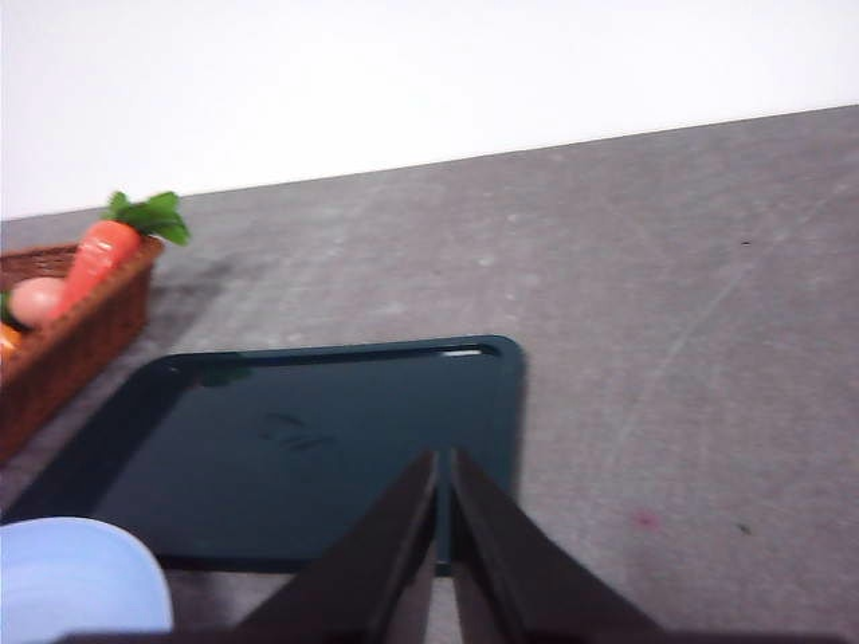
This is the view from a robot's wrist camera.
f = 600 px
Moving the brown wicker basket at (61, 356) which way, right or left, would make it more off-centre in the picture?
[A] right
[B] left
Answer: [B]
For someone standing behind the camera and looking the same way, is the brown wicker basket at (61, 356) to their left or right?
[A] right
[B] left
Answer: [B]
